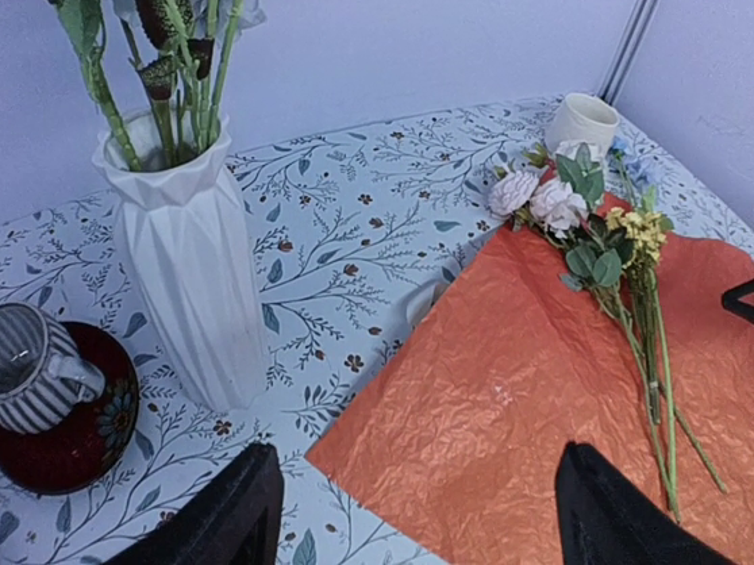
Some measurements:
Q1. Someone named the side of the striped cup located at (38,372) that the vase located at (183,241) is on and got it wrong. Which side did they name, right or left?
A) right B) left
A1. B) left

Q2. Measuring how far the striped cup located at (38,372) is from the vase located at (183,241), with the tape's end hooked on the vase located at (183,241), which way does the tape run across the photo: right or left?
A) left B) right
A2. A) left

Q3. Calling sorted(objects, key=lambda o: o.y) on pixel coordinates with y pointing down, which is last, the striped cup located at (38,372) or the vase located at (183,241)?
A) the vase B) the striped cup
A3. B) the striped cup

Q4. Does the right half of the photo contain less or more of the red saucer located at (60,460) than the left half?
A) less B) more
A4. A) less

